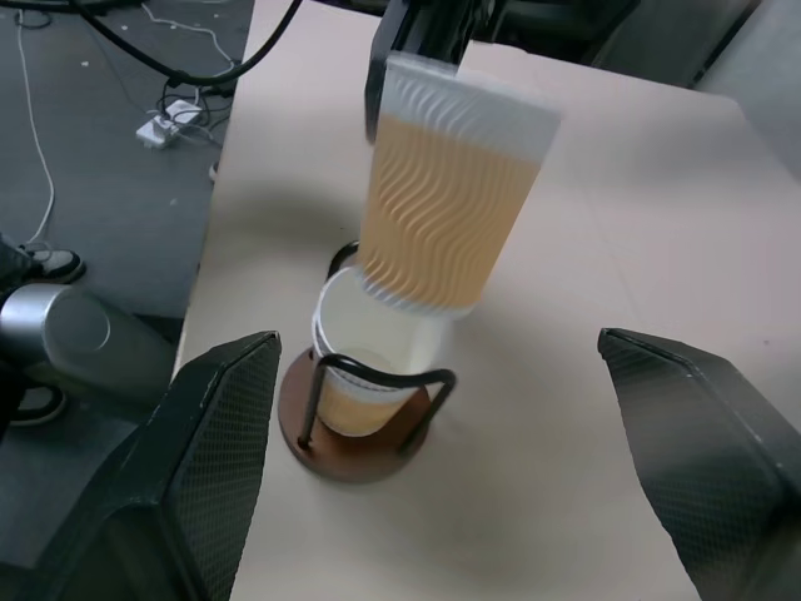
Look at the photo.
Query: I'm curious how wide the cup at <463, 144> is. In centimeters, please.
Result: About 5.6 cm across.
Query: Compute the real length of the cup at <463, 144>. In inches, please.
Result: 3.5 in.
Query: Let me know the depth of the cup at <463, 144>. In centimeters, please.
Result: Looks like 16.3 cm.
